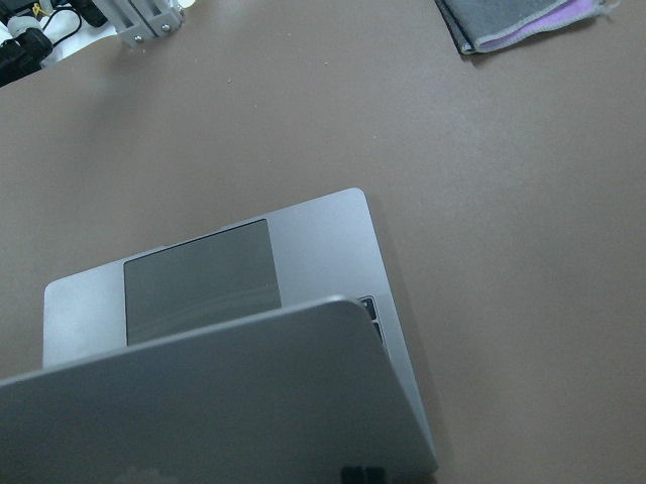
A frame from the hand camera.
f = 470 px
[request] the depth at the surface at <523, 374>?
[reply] 312 millimetres
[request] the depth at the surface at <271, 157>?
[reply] 421 millimetres
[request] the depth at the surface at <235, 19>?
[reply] 490 millimetres
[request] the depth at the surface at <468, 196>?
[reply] 363 millimetres
